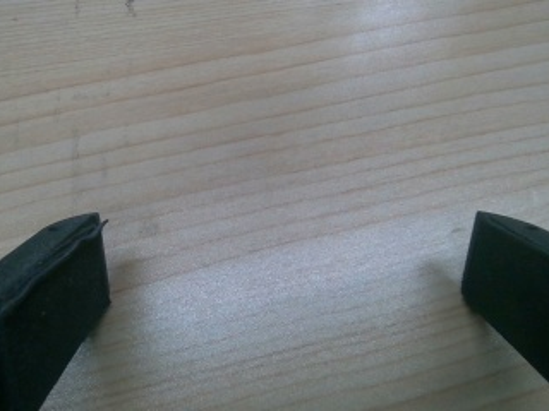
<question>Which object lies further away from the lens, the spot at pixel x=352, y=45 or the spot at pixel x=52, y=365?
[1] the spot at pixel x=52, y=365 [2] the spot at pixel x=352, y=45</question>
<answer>[2] the spot at pixel x=352, y=45</answer>
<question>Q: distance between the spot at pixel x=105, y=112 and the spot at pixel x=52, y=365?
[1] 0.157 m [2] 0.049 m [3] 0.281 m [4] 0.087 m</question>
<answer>[4] 0.087 m</answer>
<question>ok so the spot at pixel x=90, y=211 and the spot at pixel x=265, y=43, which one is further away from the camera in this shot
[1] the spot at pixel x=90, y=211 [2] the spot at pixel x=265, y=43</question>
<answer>[2] the spot at pixel x=265, y=43</answer>
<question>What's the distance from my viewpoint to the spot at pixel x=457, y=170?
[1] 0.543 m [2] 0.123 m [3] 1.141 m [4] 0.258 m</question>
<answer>[2] 0.123 m</answer>
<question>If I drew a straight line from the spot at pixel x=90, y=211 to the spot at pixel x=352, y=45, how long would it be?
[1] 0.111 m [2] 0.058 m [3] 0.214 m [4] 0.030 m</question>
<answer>[1] 0.111 m</answer>
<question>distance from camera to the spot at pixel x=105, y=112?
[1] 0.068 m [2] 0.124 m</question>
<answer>[2] 0.124 m</answer>
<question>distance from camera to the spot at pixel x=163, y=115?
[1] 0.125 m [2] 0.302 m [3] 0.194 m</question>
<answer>[1] 0.125 m</answer>
